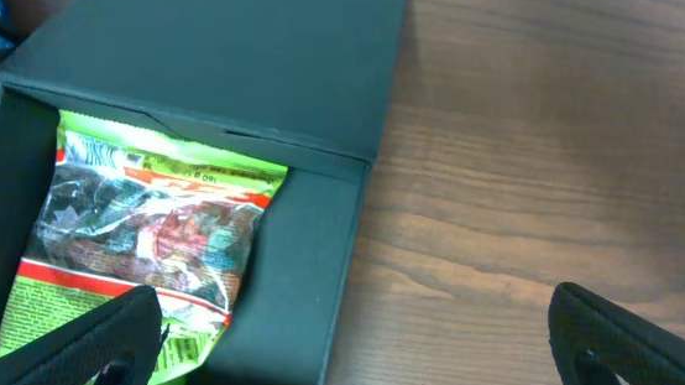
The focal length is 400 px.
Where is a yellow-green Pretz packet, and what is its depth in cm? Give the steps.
Pixel: (158, 201)
Edges: (32, 231), (238, 289)
Apparent span = √((238 − 32)² + (289 − 231)²) = 214 px
Real span ≈ 13.1 cm
Depth = focal length × real span ÷ apparent span = 400 × 13.1 ÷ 214 = 24.5 cm
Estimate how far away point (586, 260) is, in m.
0.274
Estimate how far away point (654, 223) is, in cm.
27.8
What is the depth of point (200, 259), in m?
0.246
